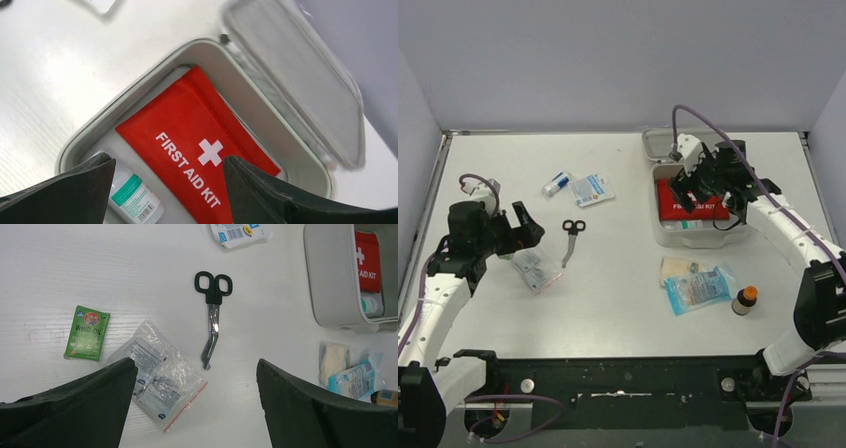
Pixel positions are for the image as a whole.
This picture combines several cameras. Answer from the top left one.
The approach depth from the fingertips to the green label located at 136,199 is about 0.9 inches.
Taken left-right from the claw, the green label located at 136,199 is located 1.4 inches to the left.
